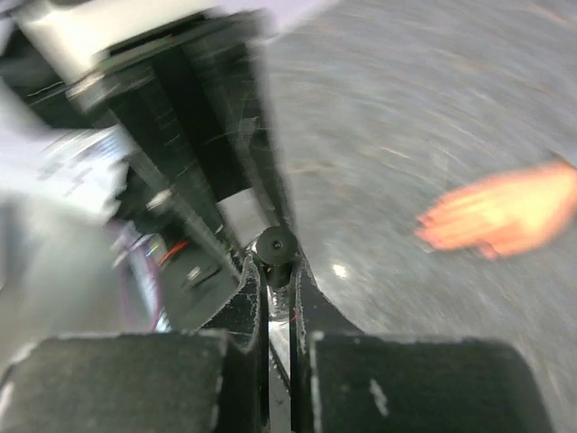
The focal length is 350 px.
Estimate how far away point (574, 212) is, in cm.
38.9
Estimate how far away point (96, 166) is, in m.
0.389
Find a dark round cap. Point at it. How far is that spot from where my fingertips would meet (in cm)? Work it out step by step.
Where the fingertips would meet: pixel (282, 266), depth: about 14.9 cm
Dark round cap: pixel (277, 244), depth: about 12.2 cm
Ahead = object depth - fingertip depth = 12.2 - 14.9 = -2.7 cm
Right of the fingertips: about -0.1 cm
Down from the fingertips: about -1.2 cm
Total distance = sqrt(ahead^2 + right^2 + down^2) = sqrt((-2.7)^2 + (-0.1)^2 + (-1.2)^2) = 3.0 cm
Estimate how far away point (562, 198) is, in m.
0.388
